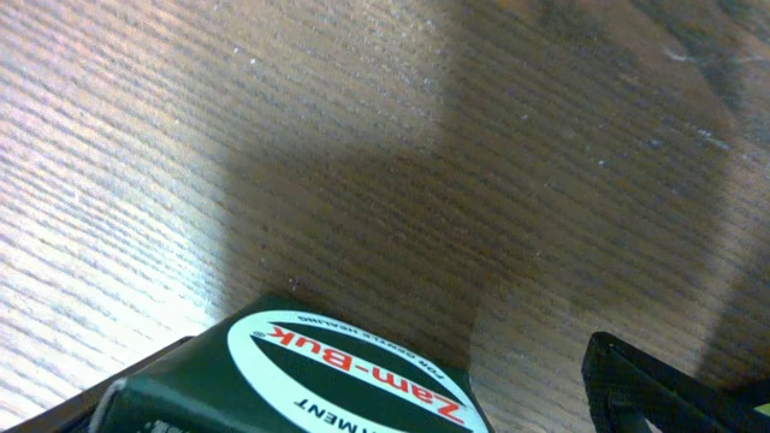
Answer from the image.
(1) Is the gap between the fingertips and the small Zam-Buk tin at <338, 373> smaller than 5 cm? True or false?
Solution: true
